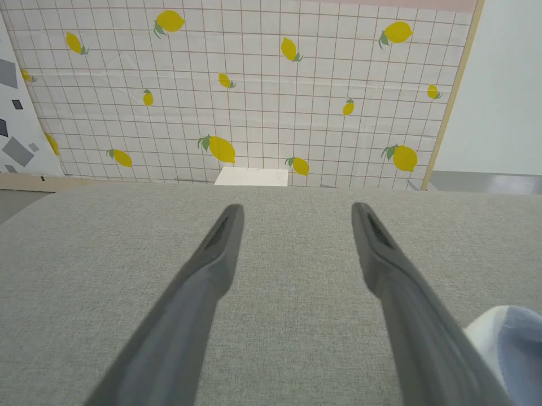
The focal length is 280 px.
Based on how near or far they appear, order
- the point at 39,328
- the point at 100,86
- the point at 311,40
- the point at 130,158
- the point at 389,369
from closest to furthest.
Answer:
the point at 389,369
the point at 39,328
the point at 311,40
the point at 100,86
the point at 130,158

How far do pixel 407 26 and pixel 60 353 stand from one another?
87.9cm

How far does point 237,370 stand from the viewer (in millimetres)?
181

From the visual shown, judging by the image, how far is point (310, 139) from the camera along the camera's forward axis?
84.8 centimetres

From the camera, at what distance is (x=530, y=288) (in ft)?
0.744

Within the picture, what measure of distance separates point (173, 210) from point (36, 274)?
0.140 meters

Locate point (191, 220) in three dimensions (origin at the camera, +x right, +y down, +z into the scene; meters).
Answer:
(-0.091, 0.020, 0.321)

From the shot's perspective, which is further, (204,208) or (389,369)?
(204,208)

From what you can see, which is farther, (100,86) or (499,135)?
(499,135)

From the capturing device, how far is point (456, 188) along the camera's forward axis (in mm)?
1087

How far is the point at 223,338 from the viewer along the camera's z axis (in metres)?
0.199

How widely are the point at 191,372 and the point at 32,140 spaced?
1184 mm

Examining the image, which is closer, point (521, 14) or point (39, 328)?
point (39, 328)

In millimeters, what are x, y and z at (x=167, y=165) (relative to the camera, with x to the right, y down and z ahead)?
(-349, -128, 942)

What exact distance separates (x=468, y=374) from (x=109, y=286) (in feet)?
0.859

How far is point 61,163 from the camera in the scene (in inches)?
38.19

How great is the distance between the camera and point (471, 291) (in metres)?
0.226

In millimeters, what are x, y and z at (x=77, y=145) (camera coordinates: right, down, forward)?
(-644, -191, 926)

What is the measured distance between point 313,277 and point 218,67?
0.700m

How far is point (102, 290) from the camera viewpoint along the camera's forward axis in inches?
9.35

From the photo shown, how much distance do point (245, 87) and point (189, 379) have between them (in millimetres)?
805

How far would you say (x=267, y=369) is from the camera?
0.181 m

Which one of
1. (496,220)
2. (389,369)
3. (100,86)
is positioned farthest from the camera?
(100,86)
